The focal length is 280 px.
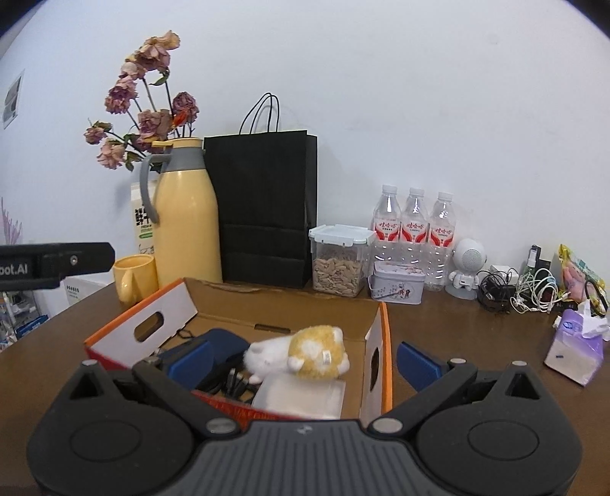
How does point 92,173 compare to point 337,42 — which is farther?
point 92,173

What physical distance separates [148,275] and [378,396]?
1.573 feet

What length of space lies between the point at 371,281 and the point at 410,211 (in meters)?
0.18

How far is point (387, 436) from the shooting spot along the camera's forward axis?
0.05m

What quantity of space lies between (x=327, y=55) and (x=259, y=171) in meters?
0.34

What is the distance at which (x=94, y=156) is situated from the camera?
750 mm

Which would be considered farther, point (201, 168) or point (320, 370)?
point (201, 168)

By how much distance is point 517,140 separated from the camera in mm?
478

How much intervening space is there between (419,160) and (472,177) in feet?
0.43

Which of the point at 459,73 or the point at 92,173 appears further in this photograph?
the point at 92,173

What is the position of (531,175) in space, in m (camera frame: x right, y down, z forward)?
(0.550, -0.244, 0.495)

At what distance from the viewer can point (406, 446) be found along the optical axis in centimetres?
4.8

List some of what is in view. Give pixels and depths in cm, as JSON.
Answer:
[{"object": "flat white packet", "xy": [301, 393], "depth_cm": 24.1}, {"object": "navy pouch", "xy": [225, 340], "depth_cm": 34.2}, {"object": "open cardboard box", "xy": [283, 305], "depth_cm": 42.3}]

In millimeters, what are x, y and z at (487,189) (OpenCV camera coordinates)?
(424, -202, 541)

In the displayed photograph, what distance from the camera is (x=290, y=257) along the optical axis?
1.930 ft

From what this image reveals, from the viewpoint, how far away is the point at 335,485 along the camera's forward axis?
0.04 meters

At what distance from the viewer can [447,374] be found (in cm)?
7.7

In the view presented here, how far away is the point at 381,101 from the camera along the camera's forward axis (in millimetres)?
534
